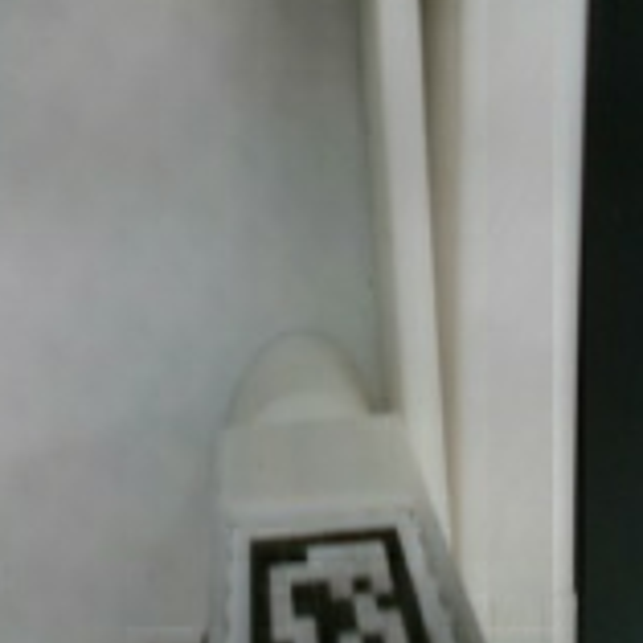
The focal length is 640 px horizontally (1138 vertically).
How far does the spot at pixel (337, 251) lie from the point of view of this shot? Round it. I'd say 14 centimetres.
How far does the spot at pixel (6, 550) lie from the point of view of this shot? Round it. I'd say 14 centimetres.
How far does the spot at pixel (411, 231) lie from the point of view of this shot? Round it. I'd say 12 centimetres.
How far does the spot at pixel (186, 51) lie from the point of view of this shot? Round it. I'd say 13 centimetres.
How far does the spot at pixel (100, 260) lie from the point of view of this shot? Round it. I'd say 13 centimetres.
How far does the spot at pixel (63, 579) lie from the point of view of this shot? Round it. I'd say 14 centimetres.
